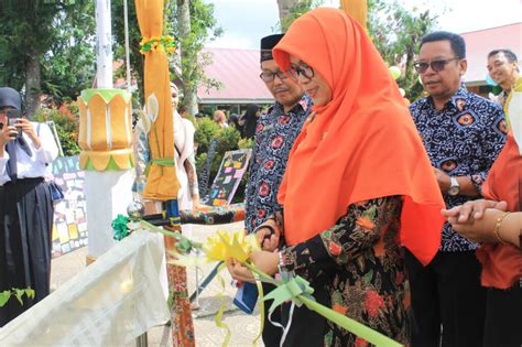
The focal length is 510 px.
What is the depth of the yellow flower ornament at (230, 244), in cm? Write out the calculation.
Opposite edges: (203, 244), (258, 248)
Physical size ≈ 15.3 cm
Size in the image = √((258 - 203)² + (248 - 244)²) = 55 px
Distance = focal length · physical size / size in the image = 510 · 15.3 / 55 = 141.9 cm
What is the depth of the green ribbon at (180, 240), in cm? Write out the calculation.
Opposite edges: (140, 221), (200, 252)
Physical size ≈ 21.3 cm
Size in the image = √((200 - 140)² + (252 - 221)²) = 68 px
Distance = focal length · physical size / size in the image = 510 · 21.3 / 68 = 159.8 cm
